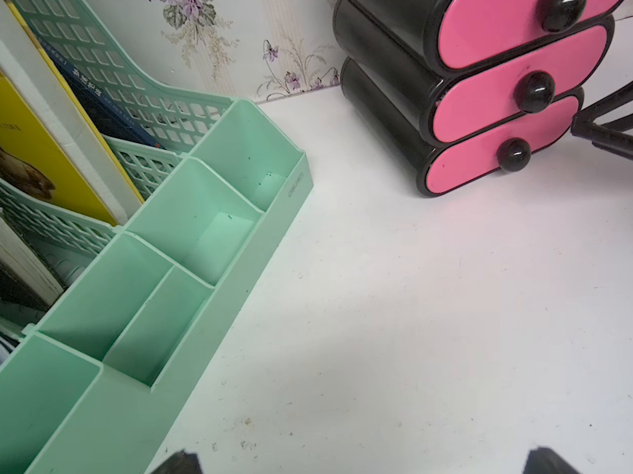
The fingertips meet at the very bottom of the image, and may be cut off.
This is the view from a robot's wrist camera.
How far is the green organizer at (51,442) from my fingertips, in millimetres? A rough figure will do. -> 182
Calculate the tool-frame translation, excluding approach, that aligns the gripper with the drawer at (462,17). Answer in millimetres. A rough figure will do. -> 66 right; 126 up
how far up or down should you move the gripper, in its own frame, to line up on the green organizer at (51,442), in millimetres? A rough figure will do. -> 65 down
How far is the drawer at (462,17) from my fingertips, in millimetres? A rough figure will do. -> 254
